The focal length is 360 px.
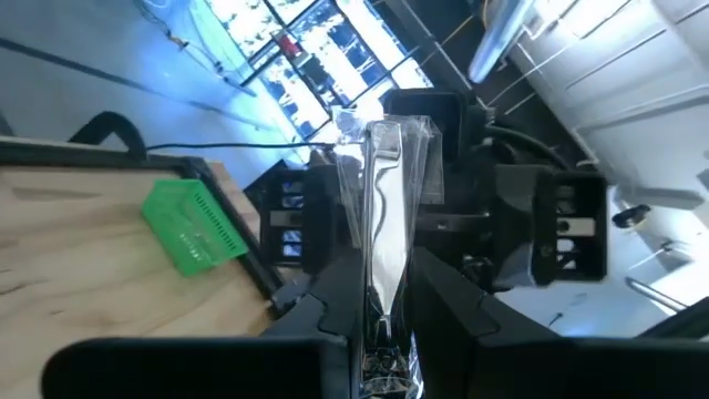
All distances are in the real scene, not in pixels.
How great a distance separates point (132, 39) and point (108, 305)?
132.66 inches

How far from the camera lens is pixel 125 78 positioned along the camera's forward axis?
2511mm

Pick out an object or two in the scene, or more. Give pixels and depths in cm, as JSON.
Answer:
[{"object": "slim silvery sachet", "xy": [383, 211], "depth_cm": 10.4}]

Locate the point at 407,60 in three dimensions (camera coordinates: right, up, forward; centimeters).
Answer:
(62.2, 176.8, 443.2)

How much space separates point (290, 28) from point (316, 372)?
5.061 meters

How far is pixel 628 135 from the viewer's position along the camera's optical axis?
354.3 cm

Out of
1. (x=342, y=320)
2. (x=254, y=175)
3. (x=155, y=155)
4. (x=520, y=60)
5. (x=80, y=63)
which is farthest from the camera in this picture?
(x=520, y=60)

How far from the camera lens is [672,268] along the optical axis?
3.783 metres

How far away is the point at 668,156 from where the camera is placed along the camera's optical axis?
3.260 m

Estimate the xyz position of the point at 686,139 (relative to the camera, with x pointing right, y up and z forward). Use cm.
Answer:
(275.0, 53.5, 296.4)

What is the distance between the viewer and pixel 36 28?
203.2 cm

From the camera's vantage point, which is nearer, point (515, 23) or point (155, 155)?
point (155, 155)

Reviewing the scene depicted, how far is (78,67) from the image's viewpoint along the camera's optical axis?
2137 millimetres

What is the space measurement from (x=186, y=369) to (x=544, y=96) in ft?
16.699

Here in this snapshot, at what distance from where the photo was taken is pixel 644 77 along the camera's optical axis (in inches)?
115.44

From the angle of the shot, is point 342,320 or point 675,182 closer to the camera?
point 342,320

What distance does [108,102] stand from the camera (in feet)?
7.112

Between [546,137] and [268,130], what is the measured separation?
3.455 meters
